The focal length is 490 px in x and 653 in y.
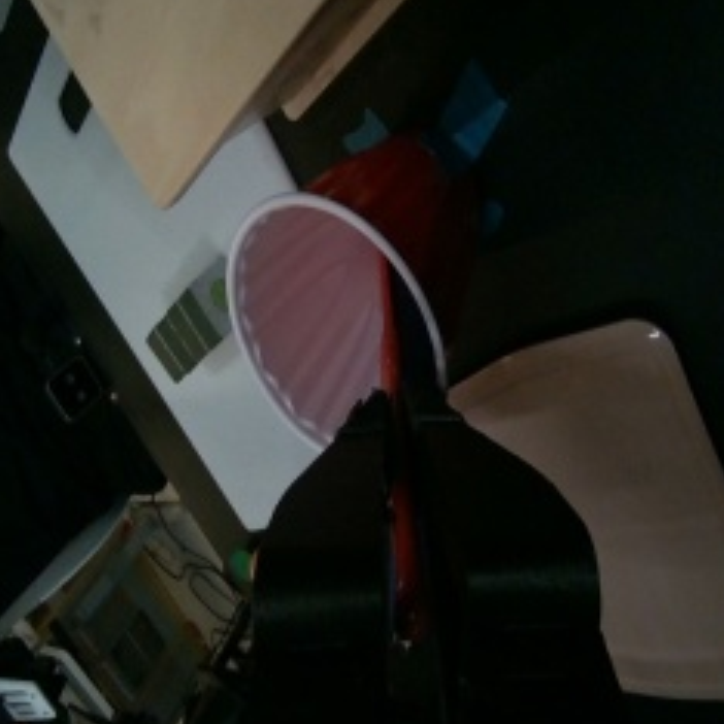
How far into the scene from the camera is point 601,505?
30.5cm

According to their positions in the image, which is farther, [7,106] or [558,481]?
[7,106]

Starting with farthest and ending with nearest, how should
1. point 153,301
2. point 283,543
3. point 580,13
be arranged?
point 153,301, point 580,13, point 283,543

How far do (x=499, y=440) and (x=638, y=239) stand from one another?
13.0cm

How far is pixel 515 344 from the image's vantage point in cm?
29.0

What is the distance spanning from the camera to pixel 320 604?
7.1 cm

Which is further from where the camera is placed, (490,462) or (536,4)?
(536,4)

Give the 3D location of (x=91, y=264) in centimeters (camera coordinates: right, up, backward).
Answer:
(-26.7, 7.2, -48.1)

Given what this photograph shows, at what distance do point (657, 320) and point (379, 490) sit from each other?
21.8cm

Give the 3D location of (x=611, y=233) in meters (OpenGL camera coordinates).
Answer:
(0.125, 0.048, -0.238)

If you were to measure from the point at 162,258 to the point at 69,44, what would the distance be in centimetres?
22.2

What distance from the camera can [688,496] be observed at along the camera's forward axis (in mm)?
274

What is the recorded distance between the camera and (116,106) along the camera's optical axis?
21.0 centimetres

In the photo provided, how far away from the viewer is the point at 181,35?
0.185m

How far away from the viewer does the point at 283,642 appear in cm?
7.1

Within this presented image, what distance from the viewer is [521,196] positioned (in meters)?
0.252

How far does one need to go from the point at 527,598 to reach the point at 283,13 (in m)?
0.157

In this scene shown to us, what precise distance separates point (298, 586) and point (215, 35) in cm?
16.4

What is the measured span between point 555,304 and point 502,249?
3.8cm

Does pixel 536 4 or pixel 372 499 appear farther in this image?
pixel 536 4

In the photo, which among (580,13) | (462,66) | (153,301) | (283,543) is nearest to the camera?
(283,543)

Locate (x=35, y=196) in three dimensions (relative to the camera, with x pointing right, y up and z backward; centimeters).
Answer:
(-32.0, 12.2, -47.7)

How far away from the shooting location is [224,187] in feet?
1.149
